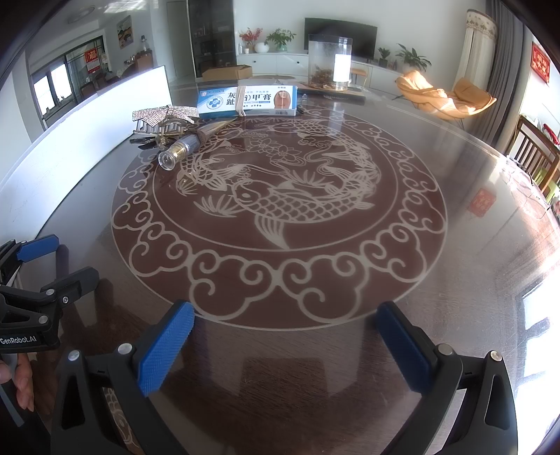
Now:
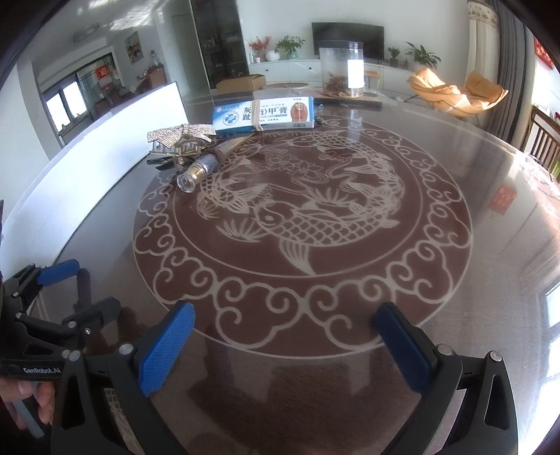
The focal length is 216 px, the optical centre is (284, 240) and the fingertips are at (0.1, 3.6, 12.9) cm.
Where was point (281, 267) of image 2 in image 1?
[256, 241]
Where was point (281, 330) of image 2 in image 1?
[254, 301]
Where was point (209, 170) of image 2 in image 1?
[190, 150]
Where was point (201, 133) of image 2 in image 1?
[185, 115]
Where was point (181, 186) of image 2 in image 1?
[161, 164]
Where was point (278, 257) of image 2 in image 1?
[253, 232]
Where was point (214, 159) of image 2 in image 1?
[196, 140]
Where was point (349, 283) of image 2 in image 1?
[322, 258]
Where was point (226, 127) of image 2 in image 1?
[210, 110]
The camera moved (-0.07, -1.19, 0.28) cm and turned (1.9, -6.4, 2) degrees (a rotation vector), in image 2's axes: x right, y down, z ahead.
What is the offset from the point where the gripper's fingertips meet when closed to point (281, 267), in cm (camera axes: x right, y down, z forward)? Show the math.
In image 1: (256, 241)
Lens distortion: small
Without the rotation = (256, 241) rotated by (-1.9, 6.4, -2) degrees = (280, 249)
Disparity in y = 249 - 267 = -18 px
Pixels from centre = 249 - 240 = 9 px
Depth = (focal length · move down - pixels from centre · move ahead) / disparity = (216 · (-1.19) - 9 · 0.28) / (-18) = (-257.04 - 2.52) / (-18) = -259.56 / (-18) = 14.4 cm
Right of the camera = (x - centre x) · depth / focal length = (281 - 284) · 14.4 / 216 = -0.2 cm
Down from the camera = (y - centre y) · depth / focal length = (267 - 240) · 14.4 / 216 = 1.8 cm
From the fingertips = (right, down, depth) - fingertips = (-0.2, 1.8, 14.4) - (0.1, 3.6, 12.9) = (-0.3, -1.8, 1.5) cm
Would the fingertips close on that exact spot? no
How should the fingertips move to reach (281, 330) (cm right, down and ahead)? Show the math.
In image 1: (254, 301)
Lens distortion: too large to triangulate
Estimated depth ≈ 11.4 cm
Right of the camera ≈ -0.1 cm
Down from the camera ≈ 5.0 cm
From the fingertips = (right, down, depth) - fingertips = (-0.1, 5.0, 11.4) - (0.1, 3.6, 12.9) = (-0.2, 1.4, -1.5) cm
Would the fingertips close on that exact spot? yes
